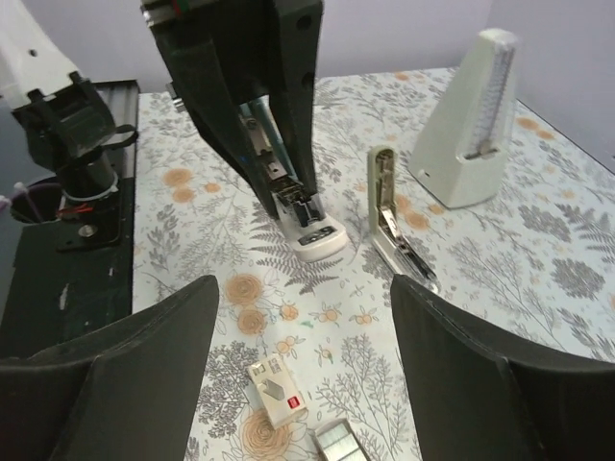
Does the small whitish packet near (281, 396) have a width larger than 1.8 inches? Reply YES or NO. NO
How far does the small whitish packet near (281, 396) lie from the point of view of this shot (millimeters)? 315
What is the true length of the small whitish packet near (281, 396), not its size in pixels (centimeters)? 5.7
